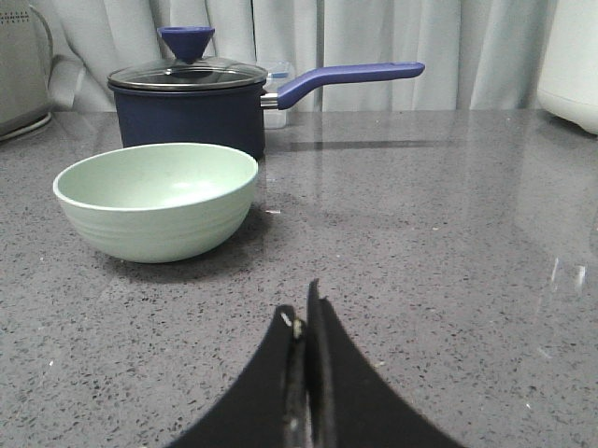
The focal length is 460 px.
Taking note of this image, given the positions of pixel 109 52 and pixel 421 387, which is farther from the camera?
pixel 109 52

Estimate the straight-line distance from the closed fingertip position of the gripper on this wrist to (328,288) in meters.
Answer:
0.161

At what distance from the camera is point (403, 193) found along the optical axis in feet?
1.358

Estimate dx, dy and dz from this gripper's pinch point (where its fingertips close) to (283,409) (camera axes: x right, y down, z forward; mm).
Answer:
(-4, -2, -46)

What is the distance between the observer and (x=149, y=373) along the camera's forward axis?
8.54 inches

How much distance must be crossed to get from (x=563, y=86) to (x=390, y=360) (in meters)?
0.507

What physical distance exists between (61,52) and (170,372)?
2.341 ft

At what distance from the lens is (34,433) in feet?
0.617

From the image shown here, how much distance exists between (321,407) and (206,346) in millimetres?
171

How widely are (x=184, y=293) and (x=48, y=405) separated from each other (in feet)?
0.303

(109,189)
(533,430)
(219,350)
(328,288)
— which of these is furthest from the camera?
(109,189)

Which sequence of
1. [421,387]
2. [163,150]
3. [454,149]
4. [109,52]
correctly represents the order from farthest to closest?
[109,52] > [454,149] > [163,150] > [421,387]

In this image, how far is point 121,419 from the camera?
19.4 centimetres

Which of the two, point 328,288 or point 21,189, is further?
point 21,189

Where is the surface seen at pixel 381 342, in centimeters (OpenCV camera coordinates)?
(4.0, 6.5, 23.3)

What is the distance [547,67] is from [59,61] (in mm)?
741

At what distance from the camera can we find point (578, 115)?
1.816ft

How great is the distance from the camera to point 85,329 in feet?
0.812

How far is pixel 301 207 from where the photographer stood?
1.274ft

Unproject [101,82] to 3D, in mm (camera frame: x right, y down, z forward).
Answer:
(-329, -215, 755)

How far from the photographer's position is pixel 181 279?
0.291 meters

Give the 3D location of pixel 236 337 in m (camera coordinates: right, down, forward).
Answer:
(-0.034, 0.064, 0.239)

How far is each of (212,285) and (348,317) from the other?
88 mm

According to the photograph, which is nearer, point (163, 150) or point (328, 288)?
point (328, 288)

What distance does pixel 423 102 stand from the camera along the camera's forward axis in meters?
0.715

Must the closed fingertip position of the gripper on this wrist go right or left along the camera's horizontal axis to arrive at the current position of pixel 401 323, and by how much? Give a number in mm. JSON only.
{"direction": "right", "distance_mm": 52}

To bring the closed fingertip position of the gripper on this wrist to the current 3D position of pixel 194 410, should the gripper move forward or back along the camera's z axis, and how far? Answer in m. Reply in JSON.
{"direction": "forward", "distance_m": 0.080}
